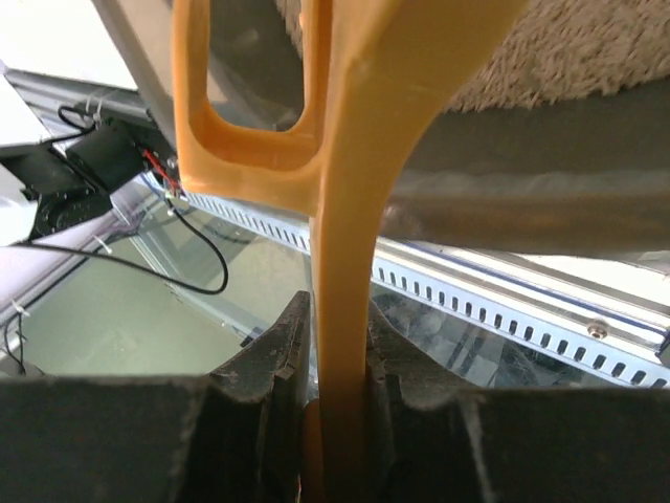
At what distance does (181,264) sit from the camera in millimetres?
869

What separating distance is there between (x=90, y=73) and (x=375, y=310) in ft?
1.475

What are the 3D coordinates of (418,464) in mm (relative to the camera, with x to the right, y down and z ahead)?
(11, 31, 58)

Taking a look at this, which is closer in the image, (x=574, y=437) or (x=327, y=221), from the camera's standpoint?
(x=574, y=437)

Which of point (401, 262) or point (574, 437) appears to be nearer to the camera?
point (574, 437)

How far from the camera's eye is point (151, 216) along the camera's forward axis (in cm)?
79.5

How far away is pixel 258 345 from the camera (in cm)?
9.7

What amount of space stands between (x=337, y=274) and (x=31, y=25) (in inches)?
20.86

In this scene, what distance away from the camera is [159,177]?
0.524 meters

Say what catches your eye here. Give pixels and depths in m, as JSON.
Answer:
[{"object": "scoop handle", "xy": [344, 157], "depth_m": 0.067}]

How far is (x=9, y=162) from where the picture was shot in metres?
0.359

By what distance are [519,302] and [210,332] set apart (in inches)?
36.09

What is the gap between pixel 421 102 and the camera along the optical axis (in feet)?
0.200

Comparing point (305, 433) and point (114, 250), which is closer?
point (305, 433)

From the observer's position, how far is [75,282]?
76.3 cm

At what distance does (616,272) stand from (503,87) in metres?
0.124

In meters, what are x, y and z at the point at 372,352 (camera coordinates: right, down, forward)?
(0.008, 0.024, 0.098)

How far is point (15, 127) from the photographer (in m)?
0.627
